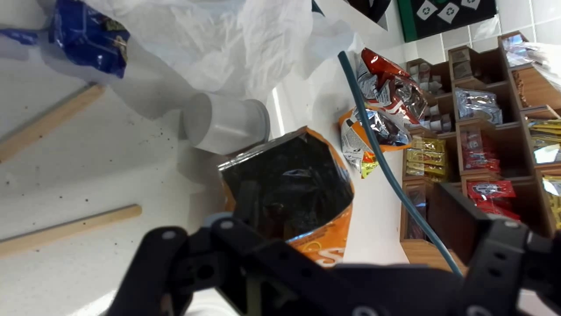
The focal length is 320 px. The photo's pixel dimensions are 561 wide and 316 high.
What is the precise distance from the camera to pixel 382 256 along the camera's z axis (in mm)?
576

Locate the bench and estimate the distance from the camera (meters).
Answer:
(88, 184), 0.164 meters

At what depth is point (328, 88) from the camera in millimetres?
454

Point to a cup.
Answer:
[228, 121]

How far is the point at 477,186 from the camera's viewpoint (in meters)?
0.700

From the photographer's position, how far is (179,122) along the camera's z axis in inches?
8.62

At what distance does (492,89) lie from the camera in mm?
886

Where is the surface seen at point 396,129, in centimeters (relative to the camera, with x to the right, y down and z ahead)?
(15.0, -3.9, 42.5)

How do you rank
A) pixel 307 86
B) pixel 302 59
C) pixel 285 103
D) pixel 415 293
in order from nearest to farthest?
1. pixel 415 293
2. pixel 302 59
3. pixel 285 103
4. pixel 307 86

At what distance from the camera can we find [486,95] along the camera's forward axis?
0.880 m

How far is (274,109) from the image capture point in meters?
0.325

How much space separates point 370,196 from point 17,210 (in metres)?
0.491

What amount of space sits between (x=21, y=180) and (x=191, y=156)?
0.098 m

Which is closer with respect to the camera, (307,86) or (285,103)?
(285,103)

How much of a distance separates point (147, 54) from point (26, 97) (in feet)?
0.248

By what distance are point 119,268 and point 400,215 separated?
65.2 cm

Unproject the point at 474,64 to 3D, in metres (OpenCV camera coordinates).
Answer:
(0.577, -0.285, 0.969)

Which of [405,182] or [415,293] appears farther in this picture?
[405,182]

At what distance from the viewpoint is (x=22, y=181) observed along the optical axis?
0.463 feet

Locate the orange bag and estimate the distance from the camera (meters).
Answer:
(302, 188), 0.201 meters
